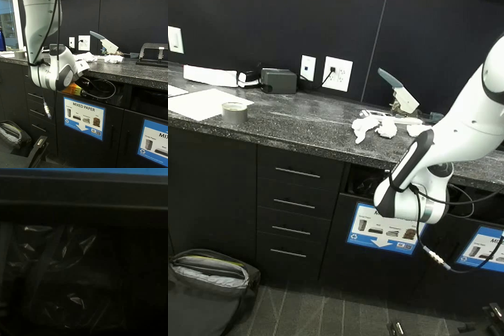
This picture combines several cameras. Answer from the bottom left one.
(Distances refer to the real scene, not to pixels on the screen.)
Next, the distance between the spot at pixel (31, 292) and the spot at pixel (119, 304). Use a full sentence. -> The direct distance between the spot at pixel (31, 292) and the spot at pixel (119, 304) works out to 17.1 centimetres.
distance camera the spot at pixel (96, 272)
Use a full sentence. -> In camera coordinates, the spot at pixel (96, 272) has a depth of 54.0 centimetres.
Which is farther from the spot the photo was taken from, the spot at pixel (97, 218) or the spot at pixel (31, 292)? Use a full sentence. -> Looking at the spot at pixel (97, 218) and the spot at pixel (31, 292), the one further back is the spot at pixel (31, 292).
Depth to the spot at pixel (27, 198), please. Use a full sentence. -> The z-distance from the camera to the spot at pixel (27, 198) is 14.2 centimetres.
